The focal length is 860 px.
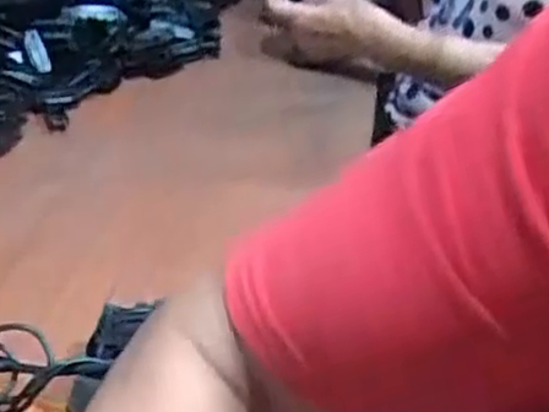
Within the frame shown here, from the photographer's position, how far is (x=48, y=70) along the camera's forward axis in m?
0.857

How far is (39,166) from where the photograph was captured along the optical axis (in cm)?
74.6

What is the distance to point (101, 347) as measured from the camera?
17.74 inches

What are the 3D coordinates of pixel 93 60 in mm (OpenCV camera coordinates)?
(-188, -152, 887)

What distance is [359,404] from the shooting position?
30.2cm

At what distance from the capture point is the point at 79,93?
85.0 centimetres

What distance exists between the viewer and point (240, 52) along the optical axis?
1.005m

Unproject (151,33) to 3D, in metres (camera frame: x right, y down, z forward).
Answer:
(-0.138, -0.190, 0.957)

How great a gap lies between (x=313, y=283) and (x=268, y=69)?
2.306ft

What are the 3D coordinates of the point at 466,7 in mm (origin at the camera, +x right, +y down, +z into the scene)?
(189, -206, 1000)

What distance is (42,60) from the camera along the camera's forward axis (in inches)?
33.87

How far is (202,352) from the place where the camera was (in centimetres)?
31.5

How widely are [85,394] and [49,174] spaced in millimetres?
340

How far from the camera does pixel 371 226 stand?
0.970 feet
